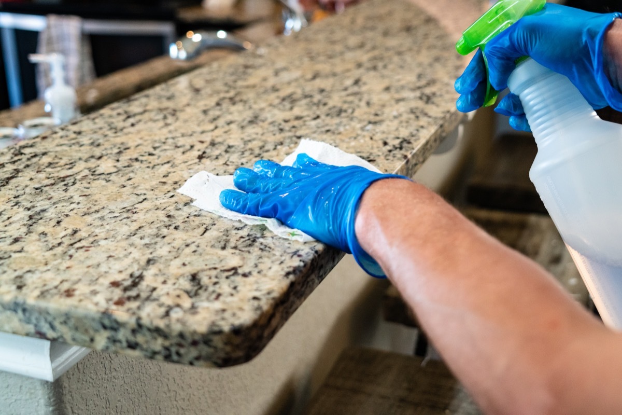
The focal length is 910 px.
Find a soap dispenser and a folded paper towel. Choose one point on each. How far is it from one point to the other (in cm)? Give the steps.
Soap dispenser: at (58, 88), depth: about 212.4 cm
Folded paper towel: at (218, 183), depth: about 125.0 cm
Gap in the image plane: about 52.1 cm
Depth gap = 212.4 - 125.0 = 87.4 cm
Distance = sqrt(gap in the image plane^2 + depth gap^2) = sqrt(52.1^2 + 87.4^2) = 101.8 cm
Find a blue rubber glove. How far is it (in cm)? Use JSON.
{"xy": [308, 200], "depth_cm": 114.8}
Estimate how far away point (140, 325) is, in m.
0.97
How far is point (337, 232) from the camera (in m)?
1.11
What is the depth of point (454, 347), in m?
0.98
